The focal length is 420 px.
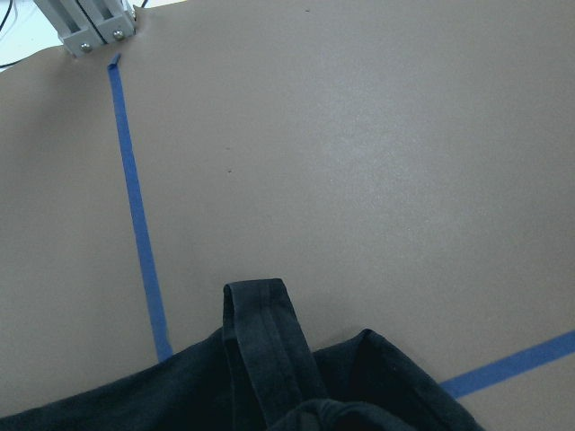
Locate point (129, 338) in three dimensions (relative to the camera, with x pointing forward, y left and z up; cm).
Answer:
(26.3, 10.1, -7.9)

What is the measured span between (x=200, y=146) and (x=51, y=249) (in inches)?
5.25

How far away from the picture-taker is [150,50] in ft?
1.27

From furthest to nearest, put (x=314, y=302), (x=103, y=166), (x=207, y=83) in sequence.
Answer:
(x=207, y=83) > (x=103, y=166) > (x=314, y=302)

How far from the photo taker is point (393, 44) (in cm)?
34.1

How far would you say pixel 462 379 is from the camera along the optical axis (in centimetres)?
22.2

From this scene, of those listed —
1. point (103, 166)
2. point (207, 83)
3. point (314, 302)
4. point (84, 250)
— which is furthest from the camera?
point (207, 83)

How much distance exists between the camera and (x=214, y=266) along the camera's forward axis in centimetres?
27.7

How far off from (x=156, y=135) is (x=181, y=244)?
0.10 meters

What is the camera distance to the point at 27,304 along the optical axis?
0.29 meters

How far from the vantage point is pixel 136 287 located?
10.99 inches

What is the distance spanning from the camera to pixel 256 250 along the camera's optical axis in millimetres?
277

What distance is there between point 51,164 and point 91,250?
98 mm

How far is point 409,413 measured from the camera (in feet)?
0.70

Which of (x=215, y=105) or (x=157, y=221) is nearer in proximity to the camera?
(x=157, y=221)

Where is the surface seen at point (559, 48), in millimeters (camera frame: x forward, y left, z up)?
(310, -203, 124)

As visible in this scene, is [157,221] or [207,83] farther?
[207,83]

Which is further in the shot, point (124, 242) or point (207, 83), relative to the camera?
point (207, 83)

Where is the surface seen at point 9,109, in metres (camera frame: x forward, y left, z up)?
(0.385, 0.260, 0.098)

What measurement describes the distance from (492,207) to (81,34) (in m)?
0.37

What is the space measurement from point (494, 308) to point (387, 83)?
0.18 metres

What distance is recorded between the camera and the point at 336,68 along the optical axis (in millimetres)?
340

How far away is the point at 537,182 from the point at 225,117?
0.23 metres
